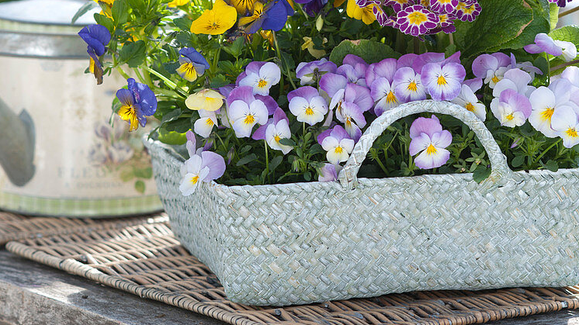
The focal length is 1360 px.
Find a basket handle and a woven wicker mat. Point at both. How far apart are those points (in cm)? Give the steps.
Basket handle: pixel (431, 108), depth ≈ 97.9 cm
Woven wicker mat: pixel (206, 295), depth ≈ 105.5 cm
Gap across the image ≈ 22.7 cm
Depth gap = 105.5 - 97.9 = 7.6 cm
Distance = √(gap across the image² + depth gap²) = √(22.7² + 7.6²) = 23.9 cm
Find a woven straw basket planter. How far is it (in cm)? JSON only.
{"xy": [388, 226], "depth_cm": 100.9}
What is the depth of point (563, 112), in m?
0.986
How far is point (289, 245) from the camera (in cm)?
99.7
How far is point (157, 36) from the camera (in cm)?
107.7
